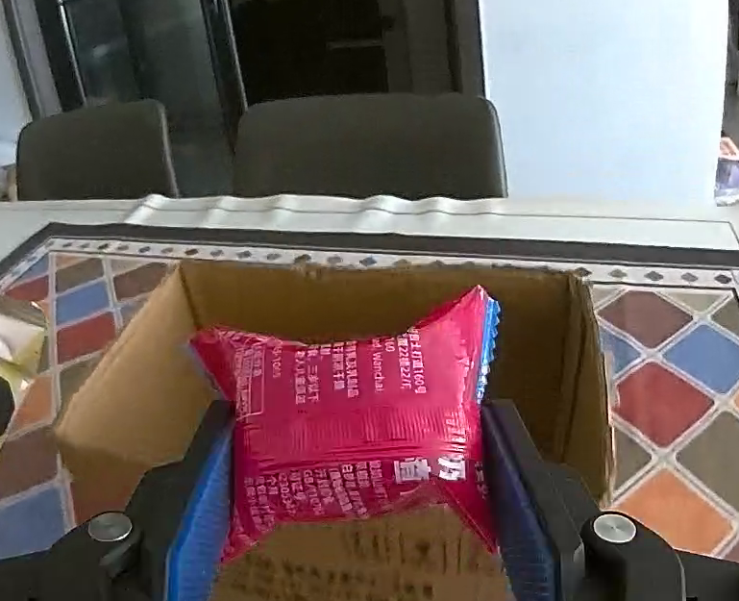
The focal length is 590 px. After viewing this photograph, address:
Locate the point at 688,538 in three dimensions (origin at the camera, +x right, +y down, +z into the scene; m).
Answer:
(0.192, 0.147, 0.301)

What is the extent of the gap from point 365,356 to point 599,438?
0.463ft

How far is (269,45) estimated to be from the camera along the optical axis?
2.32m

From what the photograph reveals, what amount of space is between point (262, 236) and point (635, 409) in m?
0.46

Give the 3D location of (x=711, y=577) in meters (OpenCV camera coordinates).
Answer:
(0.047, 0.039, 0.065)

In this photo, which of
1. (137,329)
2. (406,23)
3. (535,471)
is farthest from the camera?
(406,23)

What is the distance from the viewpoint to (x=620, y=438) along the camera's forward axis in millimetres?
376

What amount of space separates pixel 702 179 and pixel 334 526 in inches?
57.08

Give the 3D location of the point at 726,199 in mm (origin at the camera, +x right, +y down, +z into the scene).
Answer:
(1139, -299, 1619)

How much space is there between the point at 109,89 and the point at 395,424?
6.794ft

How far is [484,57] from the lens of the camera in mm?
1290

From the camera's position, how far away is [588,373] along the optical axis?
256 mm

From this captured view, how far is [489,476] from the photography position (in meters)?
0.10

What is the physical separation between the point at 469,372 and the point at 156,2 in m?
1.85

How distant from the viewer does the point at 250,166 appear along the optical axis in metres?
0.80

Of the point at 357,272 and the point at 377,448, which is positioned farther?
the point at 357,272

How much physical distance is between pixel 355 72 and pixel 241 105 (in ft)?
2.58

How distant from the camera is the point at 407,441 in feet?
0.32

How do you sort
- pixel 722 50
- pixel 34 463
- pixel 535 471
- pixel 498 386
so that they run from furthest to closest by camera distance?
pixel 722 50, pixel 34 463, pixel 498 386, pixel 535 471

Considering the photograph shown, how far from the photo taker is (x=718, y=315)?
0.46 meters

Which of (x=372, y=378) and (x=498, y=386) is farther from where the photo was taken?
(x=498, y=386)

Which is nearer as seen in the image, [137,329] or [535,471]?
[535,471]

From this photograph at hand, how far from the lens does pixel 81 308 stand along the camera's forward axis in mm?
601
